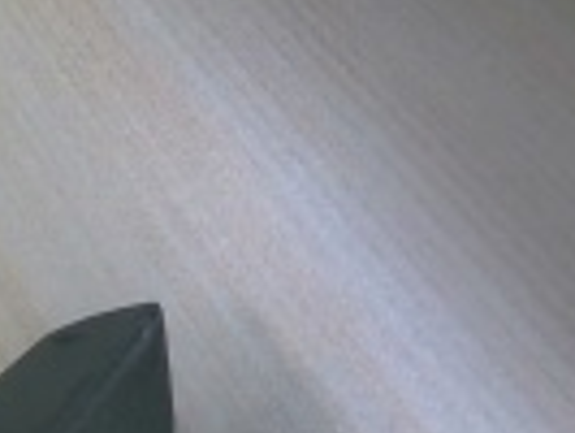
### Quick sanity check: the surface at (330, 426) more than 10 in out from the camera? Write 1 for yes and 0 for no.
0

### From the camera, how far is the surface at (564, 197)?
4.6 in.

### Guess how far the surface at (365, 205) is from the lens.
4.8 in.

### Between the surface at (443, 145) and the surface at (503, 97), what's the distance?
0.4 in.

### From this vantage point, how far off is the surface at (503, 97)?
5.0 in.

